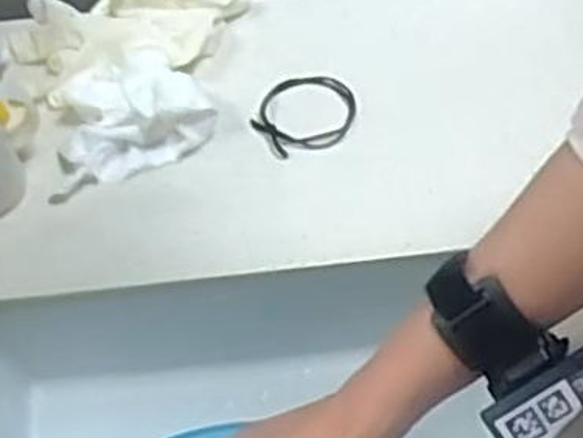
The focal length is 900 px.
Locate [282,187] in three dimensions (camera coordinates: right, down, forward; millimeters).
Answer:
(-6, -21, 598)

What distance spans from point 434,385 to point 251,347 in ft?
0.922

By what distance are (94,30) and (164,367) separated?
0.820ft

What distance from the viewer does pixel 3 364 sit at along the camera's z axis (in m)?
0.653

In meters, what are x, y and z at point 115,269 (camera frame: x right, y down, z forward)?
(-0.111, 0.032, 0.571)

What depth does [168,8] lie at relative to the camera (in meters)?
0.650

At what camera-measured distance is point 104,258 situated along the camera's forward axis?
575 mm

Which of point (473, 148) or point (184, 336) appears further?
point (184, 336)

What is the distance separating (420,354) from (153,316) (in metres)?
0.310

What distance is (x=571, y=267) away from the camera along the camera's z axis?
0.397m

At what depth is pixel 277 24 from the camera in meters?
0.670

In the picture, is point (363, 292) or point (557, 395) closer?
point (557, 395)

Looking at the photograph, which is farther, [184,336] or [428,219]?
[184,336]

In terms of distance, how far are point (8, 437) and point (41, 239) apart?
162 millimetres

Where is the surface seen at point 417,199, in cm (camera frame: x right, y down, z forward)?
(8.2, -1.3, 58.6)

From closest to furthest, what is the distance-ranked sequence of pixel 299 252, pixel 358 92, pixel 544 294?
pixel 544 294 < pixel 299 252 < pixel 358 92

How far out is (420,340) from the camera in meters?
0.414

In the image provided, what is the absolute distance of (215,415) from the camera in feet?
2.212

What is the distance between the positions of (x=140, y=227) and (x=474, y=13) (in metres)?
0.292

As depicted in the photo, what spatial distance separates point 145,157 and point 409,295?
8.59 inches

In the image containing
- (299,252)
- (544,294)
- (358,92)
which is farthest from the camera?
(358,92)

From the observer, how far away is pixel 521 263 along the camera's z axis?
1.313 feet

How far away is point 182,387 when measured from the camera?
2.218 ft
